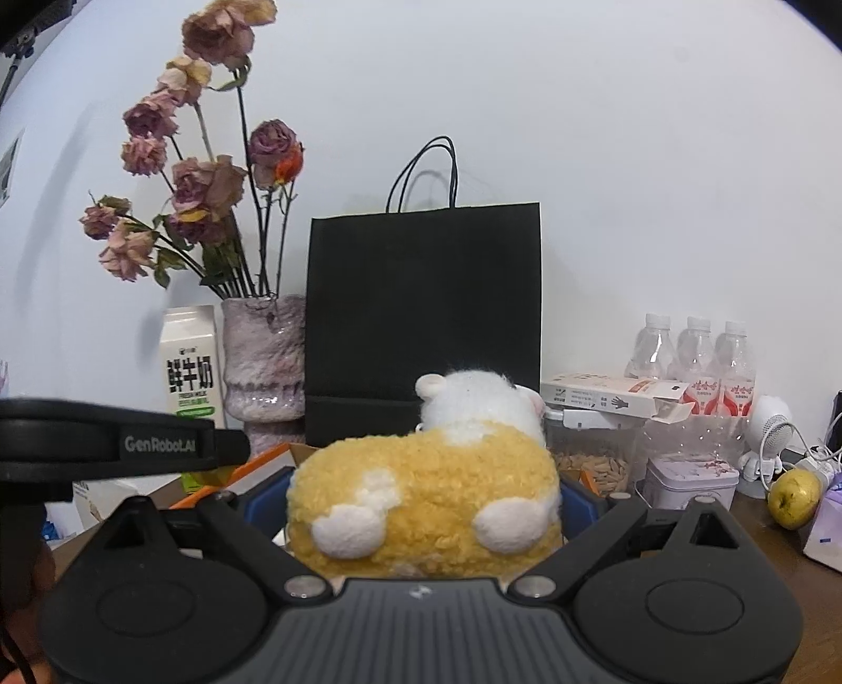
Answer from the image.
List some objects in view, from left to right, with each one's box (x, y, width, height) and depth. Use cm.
dried rose: [99, 219, 56, 62]; 32.6 cm
dried rose: [121, 136, 46, 40]; 34.0 cm
dried rose: [123, 90, 55, 49]; 25.8 cm
milk carton: [160, 305, 66, 123]; 41.0 cm
dried rose: [166, 213, 62, 33]; 33.6 cm
dried rose: [173, 155, 74, 65]; 31.5 cm
flower vase: [222, 295, 83, 160]; 41.4 cm
dried rose: [249, 119, 48, 70]; 30.6 cm
dried rose: [275, 143, 29, 42]; 27.3 cm
black paper bag: [305, 204, 236, 242]; 39.0 cm
clear plastic food container: [545, 407, 100, 89]; 37.5 cm
clear plastic bottle: [625, 314, 50, 65]; 41.4 cm
clear plastic bottle: [669, 317, 51, 98]; 40.9 cm
clear plastic bottle: [714, 321, 42, 96]; 38.2 cm

